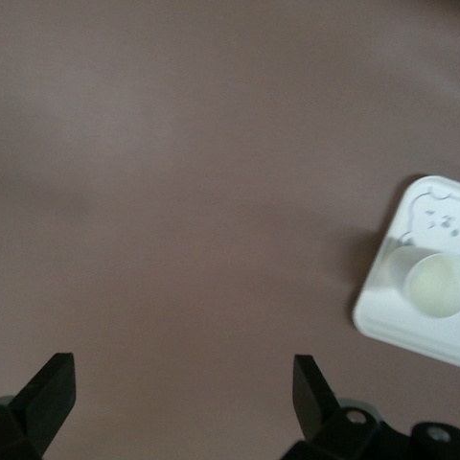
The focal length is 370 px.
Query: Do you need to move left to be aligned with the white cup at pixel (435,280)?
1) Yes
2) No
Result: 2
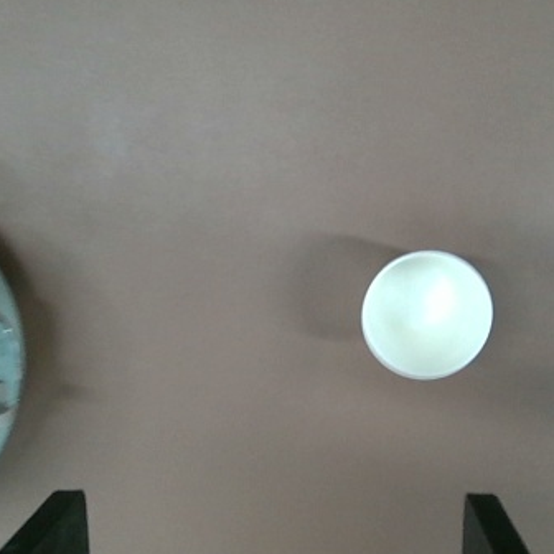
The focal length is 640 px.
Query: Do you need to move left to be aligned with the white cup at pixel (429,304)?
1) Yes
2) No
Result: 2
